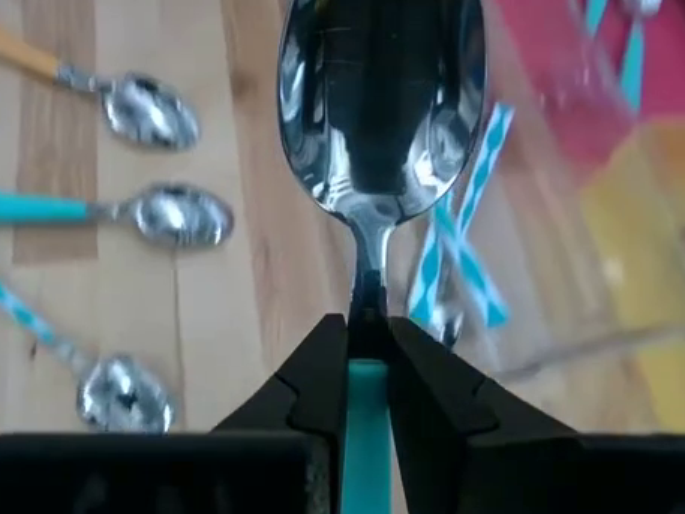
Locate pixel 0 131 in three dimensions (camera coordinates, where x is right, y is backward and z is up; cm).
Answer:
(-21.2, -28.9, 7.8)

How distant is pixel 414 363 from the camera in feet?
0.268

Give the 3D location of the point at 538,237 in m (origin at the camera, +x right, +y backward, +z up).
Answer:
(0.132, -0.334, 0.013)

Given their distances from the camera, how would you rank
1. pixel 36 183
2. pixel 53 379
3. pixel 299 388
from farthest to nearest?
pixel 36 183, pixel 53 379, pixel 299 388

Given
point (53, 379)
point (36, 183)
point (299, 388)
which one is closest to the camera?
point (299, 388)

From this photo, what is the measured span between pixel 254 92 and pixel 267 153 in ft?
0.163

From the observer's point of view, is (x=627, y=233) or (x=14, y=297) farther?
(x=627, y=233)

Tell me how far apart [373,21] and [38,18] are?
32.8 cm

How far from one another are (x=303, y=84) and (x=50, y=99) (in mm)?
275

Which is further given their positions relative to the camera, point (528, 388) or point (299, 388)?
point (528, 388)

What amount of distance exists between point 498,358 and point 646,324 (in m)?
0.107

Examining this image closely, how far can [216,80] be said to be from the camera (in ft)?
1.087

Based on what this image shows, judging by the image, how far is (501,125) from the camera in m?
0.345

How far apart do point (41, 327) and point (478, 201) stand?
0.909 ft

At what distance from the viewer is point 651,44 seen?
422 millimetres

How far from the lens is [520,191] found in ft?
1.129

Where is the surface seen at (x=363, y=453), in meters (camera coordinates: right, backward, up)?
(0.004, -0.094, -0.038)

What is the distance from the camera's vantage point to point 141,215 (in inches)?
11.07

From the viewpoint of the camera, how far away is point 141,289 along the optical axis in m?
0.272

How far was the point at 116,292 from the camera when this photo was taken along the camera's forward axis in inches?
10.58

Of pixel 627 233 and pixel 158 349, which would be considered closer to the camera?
pixel 158 349

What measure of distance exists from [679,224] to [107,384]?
1.273 ft

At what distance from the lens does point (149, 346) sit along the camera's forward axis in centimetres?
26.2
